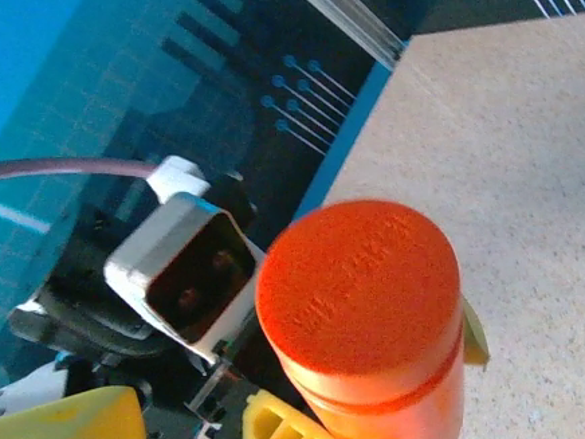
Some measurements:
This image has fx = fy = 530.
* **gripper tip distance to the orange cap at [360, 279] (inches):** 1.5
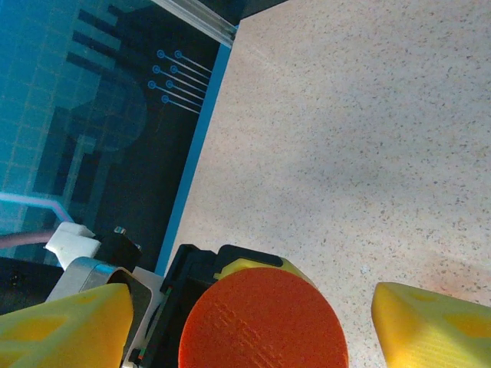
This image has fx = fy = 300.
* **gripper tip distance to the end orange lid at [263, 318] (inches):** 0.3
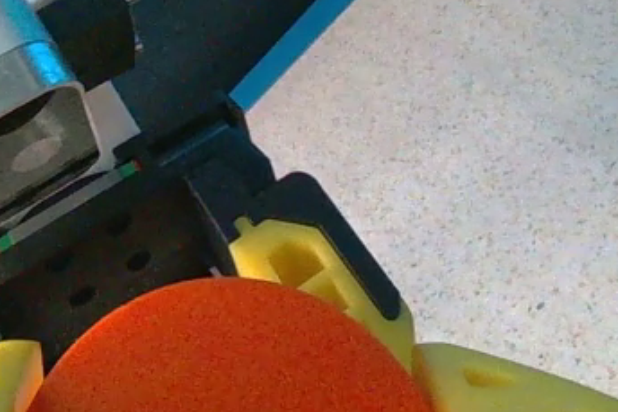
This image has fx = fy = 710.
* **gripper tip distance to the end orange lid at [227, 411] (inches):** 0.7
